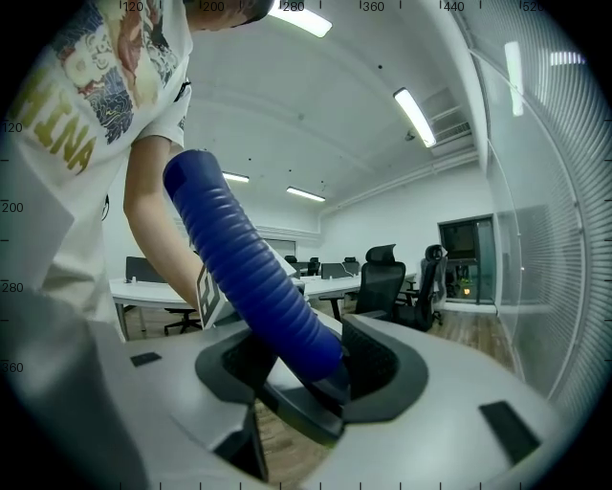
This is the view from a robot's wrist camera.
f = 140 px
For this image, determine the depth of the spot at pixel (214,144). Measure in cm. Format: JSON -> {"estimate_cm": 254}
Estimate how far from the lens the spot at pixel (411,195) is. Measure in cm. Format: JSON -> {"estimate_cm": 300}
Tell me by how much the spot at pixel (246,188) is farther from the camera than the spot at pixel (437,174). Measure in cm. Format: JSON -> {"estimate_cm": 175}
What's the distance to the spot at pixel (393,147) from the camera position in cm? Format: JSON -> {"estimate_cm": 272}
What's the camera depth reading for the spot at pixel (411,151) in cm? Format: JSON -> {"estimate_cm": 268}
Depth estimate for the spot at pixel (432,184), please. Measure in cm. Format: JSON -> {"estimate_cm": 256}
